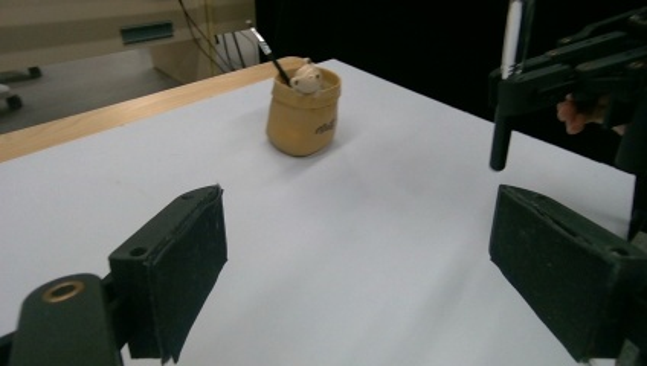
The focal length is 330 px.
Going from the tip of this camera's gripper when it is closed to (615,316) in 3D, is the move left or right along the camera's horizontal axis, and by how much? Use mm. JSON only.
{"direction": "right", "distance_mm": 45}

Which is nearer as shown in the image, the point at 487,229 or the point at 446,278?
the point at 446,278

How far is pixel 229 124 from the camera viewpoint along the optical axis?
41.7cm

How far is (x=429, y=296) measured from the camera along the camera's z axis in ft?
0.838

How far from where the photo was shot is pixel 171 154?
14.01 inches

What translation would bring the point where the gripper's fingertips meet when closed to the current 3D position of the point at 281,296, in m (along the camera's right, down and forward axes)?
(-0.041, 0.077, 0.129)

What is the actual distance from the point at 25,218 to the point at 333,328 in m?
0.265

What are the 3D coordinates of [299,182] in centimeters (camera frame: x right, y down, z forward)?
(-2.3, 0.0, 34.4)

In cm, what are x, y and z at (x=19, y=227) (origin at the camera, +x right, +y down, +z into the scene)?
(-24.2, 3.7, 26.2)

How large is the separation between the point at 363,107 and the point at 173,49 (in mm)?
1569

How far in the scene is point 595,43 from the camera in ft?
0.713

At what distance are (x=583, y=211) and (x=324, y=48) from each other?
1.156 meters

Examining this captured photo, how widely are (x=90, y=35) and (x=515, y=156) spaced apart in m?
1.428

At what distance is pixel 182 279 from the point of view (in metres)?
0.074

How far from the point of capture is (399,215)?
32.1cm

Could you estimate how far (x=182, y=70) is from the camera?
1.740 m

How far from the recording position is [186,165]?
34.5cm

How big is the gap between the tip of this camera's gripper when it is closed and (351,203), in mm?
217

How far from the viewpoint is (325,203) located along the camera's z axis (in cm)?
32.4

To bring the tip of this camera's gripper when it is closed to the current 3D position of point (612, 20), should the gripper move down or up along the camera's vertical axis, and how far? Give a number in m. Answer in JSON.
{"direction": "up", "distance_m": 0.118}

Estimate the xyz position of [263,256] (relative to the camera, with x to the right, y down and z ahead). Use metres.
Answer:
(-0.048, 0.061, 0.267)

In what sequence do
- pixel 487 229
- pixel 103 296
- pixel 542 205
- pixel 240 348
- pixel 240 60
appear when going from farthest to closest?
pixel 240 60 > pixel 487 229 > pixel 240 348 > pixel 542 205 > pixel 103 296

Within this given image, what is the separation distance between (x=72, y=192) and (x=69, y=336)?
1.020ft

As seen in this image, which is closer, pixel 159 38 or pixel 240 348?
pixel 240 348

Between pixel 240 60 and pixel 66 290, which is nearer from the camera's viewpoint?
pixel 66 290

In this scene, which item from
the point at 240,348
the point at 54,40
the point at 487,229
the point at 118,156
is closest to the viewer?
the point at 240,348

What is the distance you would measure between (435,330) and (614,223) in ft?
0.858
